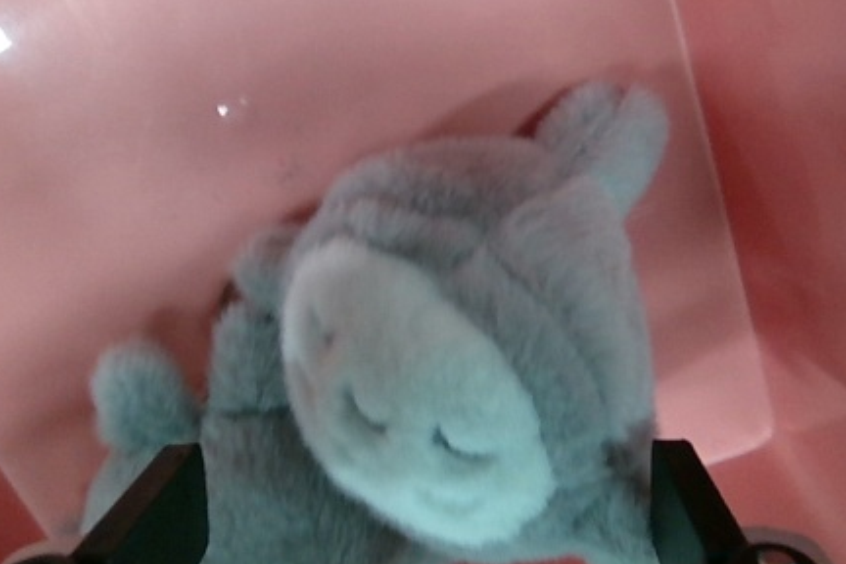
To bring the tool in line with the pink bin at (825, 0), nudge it right.
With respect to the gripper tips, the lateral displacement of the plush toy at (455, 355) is 0.7 cm to the right.
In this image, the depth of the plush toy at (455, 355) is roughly 13.3 cm.
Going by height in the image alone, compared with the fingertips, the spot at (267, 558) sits lower.
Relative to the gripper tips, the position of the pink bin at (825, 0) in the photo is higher.
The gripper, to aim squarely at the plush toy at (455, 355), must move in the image up.
